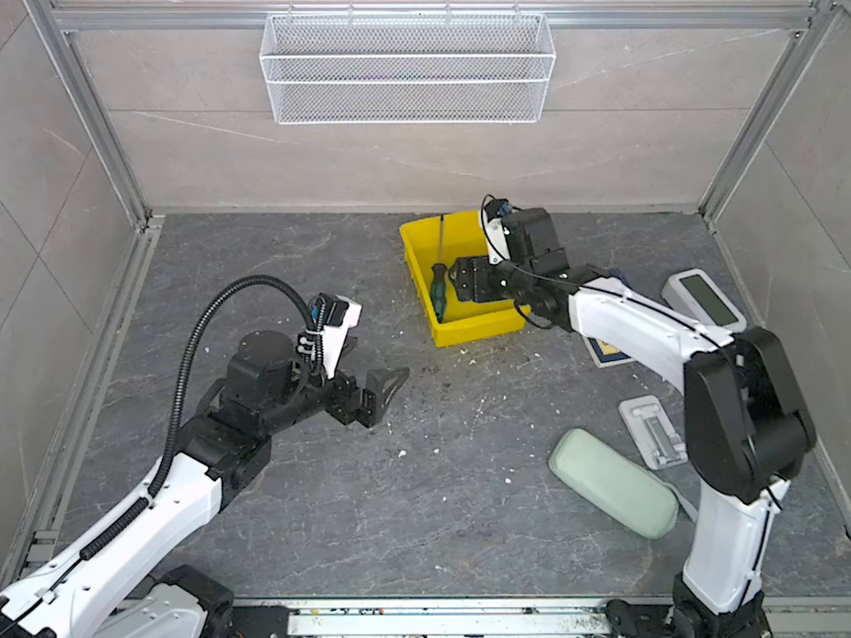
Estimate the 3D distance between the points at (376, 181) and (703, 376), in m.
0.817
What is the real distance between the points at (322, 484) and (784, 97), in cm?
100.7
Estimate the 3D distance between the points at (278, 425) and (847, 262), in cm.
88.8
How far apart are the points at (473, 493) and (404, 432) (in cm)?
13.5
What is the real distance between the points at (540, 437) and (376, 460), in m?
0.255
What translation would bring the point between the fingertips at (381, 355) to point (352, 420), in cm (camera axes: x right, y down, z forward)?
-3.1, 6.4, -7.9
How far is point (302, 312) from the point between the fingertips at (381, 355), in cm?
17.2
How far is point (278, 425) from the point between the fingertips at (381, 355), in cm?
17.8
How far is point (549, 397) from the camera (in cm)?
97.3
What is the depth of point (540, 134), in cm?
113.7
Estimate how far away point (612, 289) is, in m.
0.669
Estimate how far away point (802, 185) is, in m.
1.017
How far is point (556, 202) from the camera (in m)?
1.267
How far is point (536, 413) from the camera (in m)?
0.955
